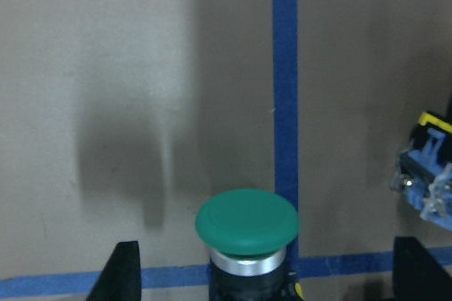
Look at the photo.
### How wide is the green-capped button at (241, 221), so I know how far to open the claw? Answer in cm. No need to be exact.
about 4 centimeters

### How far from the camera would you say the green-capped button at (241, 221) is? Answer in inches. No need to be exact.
about 6 inches

